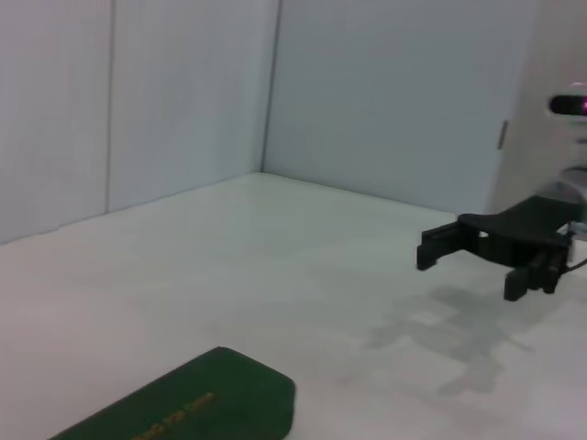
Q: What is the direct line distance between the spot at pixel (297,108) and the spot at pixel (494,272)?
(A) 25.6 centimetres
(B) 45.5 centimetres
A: B
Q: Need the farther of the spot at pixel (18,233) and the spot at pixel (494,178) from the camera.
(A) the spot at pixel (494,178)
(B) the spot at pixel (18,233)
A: A
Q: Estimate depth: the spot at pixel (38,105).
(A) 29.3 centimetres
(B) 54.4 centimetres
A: B
